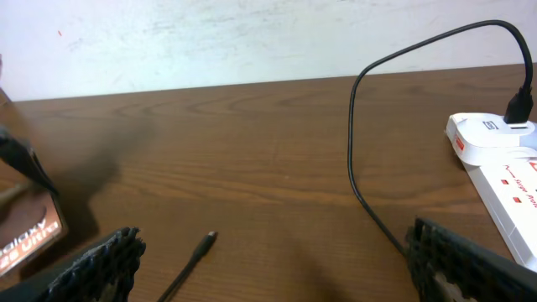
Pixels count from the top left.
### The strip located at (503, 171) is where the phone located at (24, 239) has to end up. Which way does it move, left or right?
Right.

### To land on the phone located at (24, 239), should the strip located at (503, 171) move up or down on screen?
Down.

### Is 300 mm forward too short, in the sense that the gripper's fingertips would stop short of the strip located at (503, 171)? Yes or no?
No.

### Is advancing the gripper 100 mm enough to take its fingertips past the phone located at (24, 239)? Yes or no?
No.

